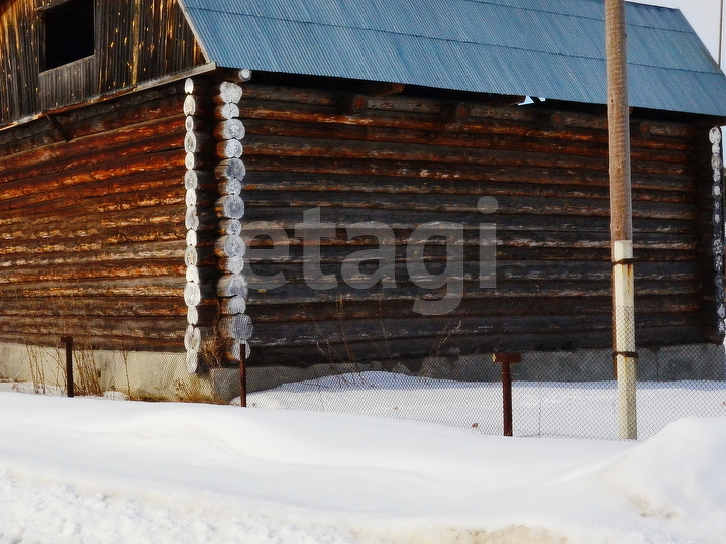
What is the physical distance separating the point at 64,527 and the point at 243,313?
631cm

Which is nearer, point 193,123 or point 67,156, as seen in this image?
point 193,123

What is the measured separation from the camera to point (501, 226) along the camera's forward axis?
15.2 m

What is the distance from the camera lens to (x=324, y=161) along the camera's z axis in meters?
13.8

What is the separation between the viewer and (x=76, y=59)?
16.6 metres

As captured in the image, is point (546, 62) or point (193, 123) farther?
point (546, 62)

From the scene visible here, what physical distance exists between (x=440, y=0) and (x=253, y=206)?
4467 mm

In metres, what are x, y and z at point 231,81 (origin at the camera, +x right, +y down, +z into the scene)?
(-1.56, -2.27, 13.00)

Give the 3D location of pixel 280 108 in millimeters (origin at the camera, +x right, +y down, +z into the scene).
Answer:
(-1019, -2019, 13482)

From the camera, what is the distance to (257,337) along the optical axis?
13.2 meters

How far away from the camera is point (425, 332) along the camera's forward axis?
47.8 ft

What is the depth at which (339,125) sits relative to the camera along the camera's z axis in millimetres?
13937

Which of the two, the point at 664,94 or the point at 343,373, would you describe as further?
the point at 664,94

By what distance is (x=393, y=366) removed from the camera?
46.5 ft

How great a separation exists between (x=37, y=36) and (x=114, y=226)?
3.42m

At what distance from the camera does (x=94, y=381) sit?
14.7 meters

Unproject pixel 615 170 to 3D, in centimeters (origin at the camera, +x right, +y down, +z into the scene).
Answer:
(220, -89, 953)

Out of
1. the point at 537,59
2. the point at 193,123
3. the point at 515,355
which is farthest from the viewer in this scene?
the point at 537,59

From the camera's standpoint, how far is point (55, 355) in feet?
53.0

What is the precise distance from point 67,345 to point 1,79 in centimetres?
582

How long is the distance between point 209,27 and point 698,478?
28.9 feet

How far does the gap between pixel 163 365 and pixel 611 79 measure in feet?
22.9

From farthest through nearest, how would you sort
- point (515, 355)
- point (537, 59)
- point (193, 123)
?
1. point (537, 59)
2. point (193, 123)
3. point (515, 355)
